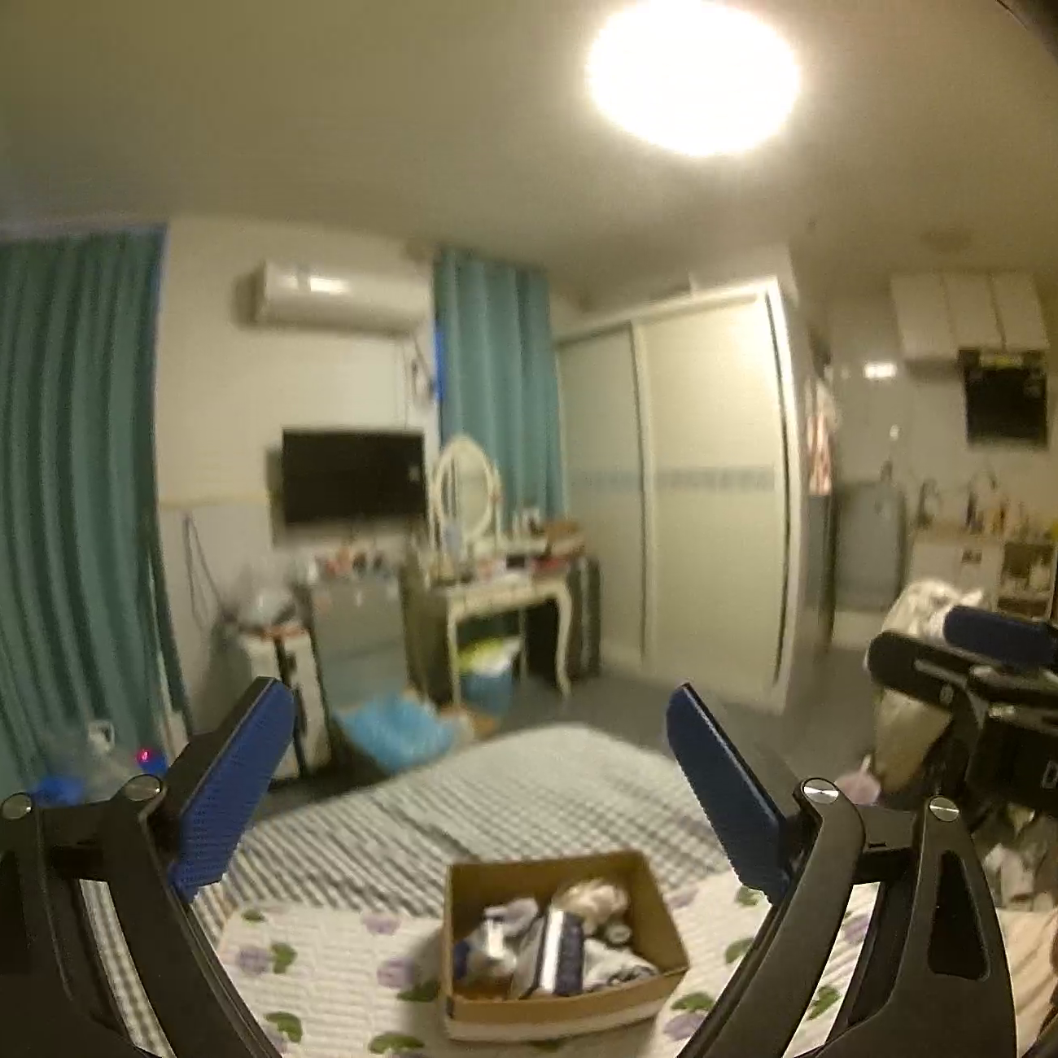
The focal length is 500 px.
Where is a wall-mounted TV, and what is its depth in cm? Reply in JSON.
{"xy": [338, 475], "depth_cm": 216.3}
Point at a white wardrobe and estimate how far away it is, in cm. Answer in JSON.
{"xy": [681, 431], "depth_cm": 232.7}
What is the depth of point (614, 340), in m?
2.574
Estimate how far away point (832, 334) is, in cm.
263.6
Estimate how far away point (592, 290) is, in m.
3.078
